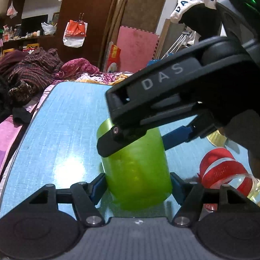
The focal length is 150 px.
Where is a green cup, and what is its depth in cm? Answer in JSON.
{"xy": [137, 170], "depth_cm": 11.7}
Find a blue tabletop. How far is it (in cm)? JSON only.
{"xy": [61, 139], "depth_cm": 18.8}
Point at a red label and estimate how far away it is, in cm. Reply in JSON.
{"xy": [223, 170], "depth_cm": 14.6}
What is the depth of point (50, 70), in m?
0.90
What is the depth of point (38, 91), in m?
0.72
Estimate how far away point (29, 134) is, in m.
0.17
